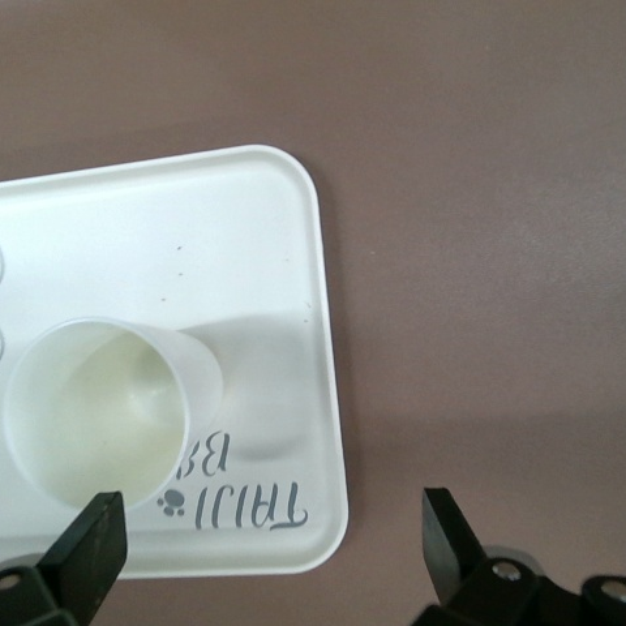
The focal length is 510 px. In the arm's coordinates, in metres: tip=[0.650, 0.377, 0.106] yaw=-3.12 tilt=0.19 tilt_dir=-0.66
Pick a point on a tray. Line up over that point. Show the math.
Tray: at (197, 244)
Spot straight below the gripper: (313, 428)
Error right in the picture ~ -0.061 m
Error up in the picture ~ 0.098 m
Picture right, in the arm's axes = (cos(yaw), sin(yaw)) = (cos(-3.12), sin(-3.12)) = (-1.000, -0.022)
Picture up, in the arm's axes = (-sin(yaw), cos(yaw)) = (0.022, -1.000)
Move = error right * picture right + error up * picture up = -0.061 * (-1.000, -0.022) + 0.098 * (0.022, -1.000) = (0.063, -0.097) m
Target = tip + move = (0.650, 0.377) + (0.063, -0.097) = (0.713, 0.280) m
Length of the move = sqrt(0.063**2 + (-0.097)**2) = 0.116 m
Lined up before moving (within 0.02 m)? 0.116 >= 0.02, so no
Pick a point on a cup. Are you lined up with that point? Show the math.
Cup: at (111, 397)
Spot straight below the gripper: (313, 428)
Error right in the picture ~ -0.104 m
Error up in the picture ~ 0.018 m
Picture right, in the arm's axes = (cos(yaw), sin(yaw)) = (cos(-3.12), sin(-3.12)) = (-1.000, -0.022)
Picture up, in the arm's axes = (-sin(yaw), cos(yaw)) = (0.022, -1.000)
Move = error right * picture right + error up * picture up = -0.104 * (-1.000, -0.022) + 0.018 * (0.022, -1.000) = (0.104, -0.016) m
Target = tip + move = (0.650, 0.377) + (0.104, -0.016) = (0.754, 0.361) m
Length of the move = sqrt(0.104**2 + (-0.016)**2) = 0.105 m
Lined up (within 0.02 m)? 0.105 >= 0.02, so no
